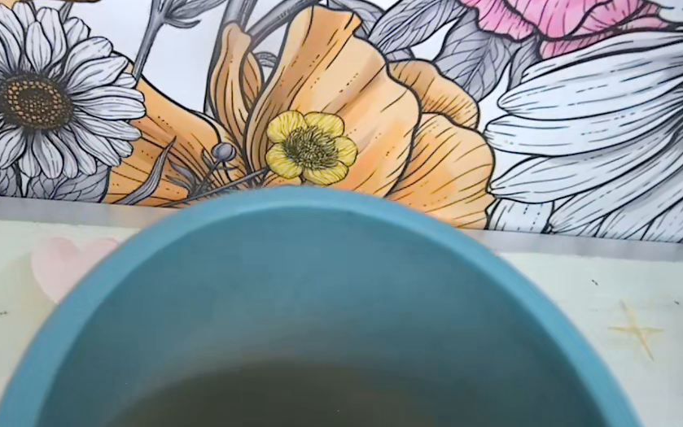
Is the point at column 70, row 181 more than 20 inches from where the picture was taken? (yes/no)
no

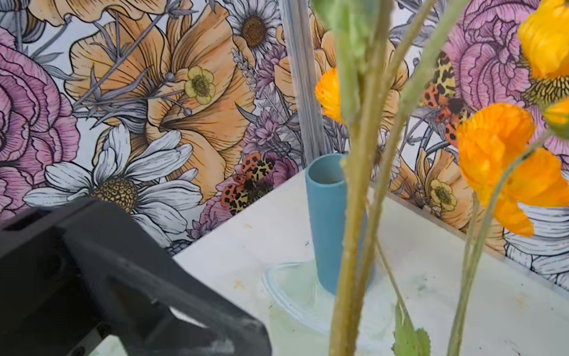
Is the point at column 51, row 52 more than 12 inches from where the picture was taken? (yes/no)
yes

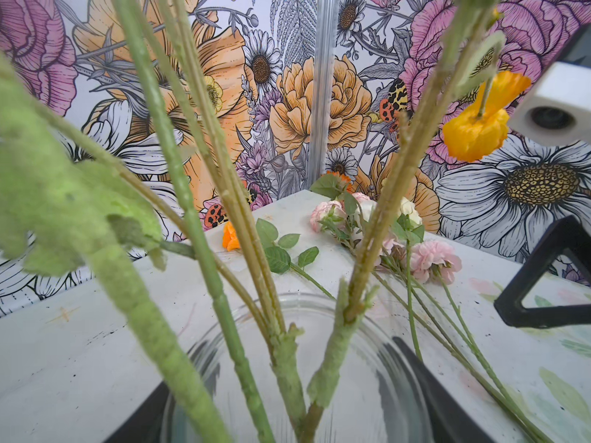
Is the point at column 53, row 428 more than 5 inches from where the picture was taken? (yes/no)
yes

